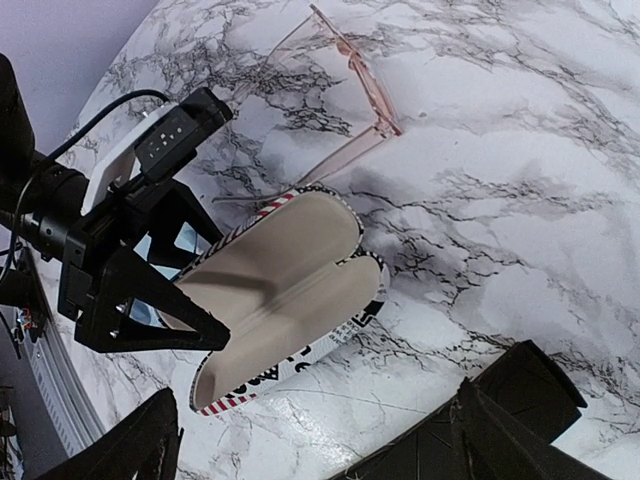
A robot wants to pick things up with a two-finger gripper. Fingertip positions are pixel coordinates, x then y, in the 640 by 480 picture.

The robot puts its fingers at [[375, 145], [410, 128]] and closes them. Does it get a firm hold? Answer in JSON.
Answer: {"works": true}

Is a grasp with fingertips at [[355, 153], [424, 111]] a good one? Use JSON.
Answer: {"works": true}

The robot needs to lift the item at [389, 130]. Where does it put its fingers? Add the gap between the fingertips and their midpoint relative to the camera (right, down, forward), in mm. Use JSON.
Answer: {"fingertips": [[354, 149], [421, 110]], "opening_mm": 57, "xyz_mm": [54, -77, 234]}

